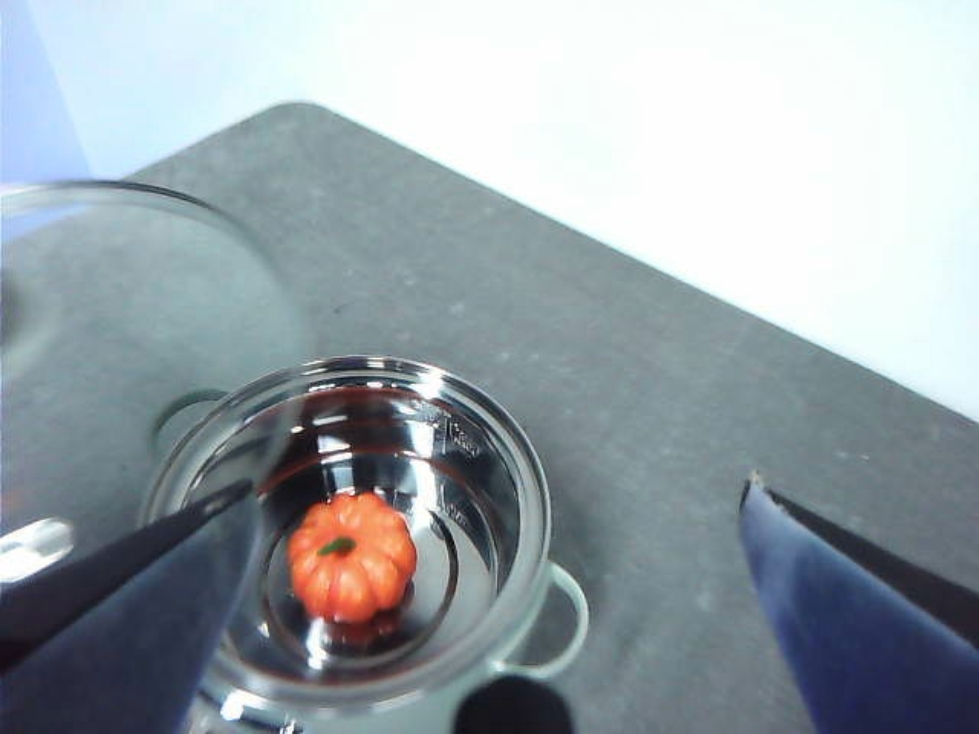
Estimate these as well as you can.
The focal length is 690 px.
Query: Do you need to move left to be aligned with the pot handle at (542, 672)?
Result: no
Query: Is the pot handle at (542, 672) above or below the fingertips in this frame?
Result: below
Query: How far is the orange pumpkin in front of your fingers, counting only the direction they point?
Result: around 238 mm
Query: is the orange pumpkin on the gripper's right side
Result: no
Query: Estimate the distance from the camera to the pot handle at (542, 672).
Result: around 372 mm
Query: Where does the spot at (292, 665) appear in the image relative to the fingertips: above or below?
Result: below
